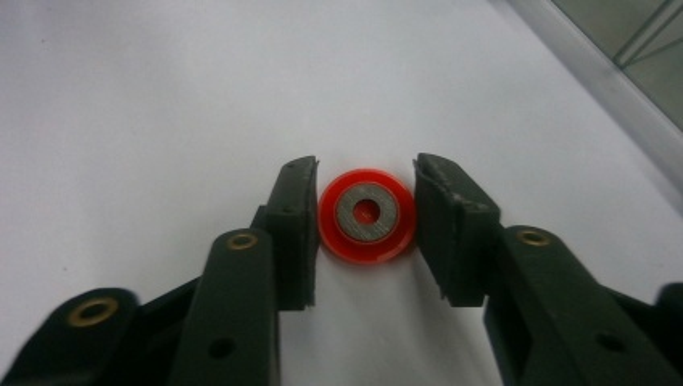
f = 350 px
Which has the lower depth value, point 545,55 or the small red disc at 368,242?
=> Going with the small red disc at 368,242.
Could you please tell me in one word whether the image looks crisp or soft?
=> Soft.
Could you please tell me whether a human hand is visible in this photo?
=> No, there is no human hand visible in this photo.
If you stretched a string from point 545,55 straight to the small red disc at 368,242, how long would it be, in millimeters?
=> About 95 mm apart.
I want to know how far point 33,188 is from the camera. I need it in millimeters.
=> Roughly 120 mm.
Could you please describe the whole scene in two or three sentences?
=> Two dark gripper fingers are positioned on either side of a round red object with a grey ring in its middle. Behind them is a plain, pale surface, and its raised edge runs across the upper right of the view.
